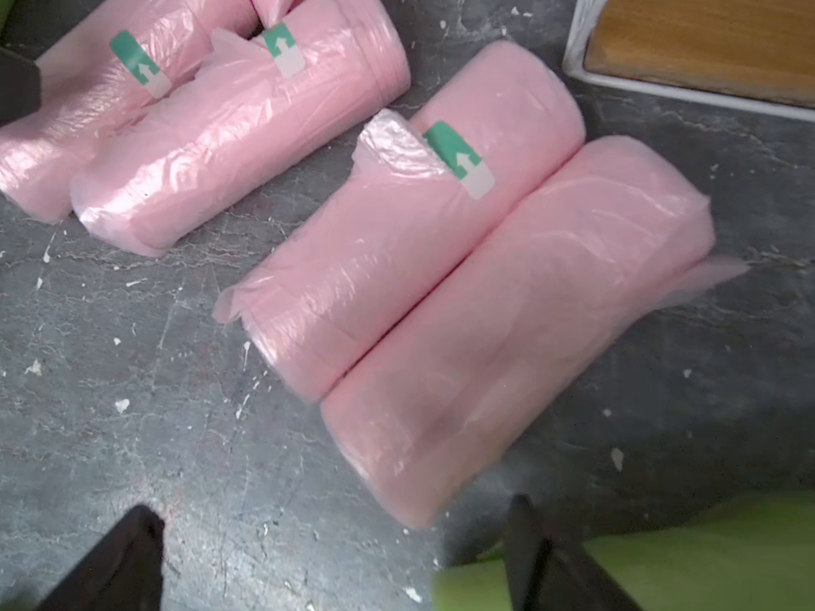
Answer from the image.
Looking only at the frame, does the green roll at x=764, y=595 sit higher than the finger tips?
No.

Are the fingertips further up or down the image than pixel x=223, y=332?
In the image, the fingertips appear further down.

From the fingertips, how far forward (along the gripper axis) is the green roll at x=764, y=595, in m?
Around 0.017 metres to go.

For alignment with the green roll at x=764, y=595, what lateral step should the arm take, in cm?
Roughly 11.3 centimetres to the right.

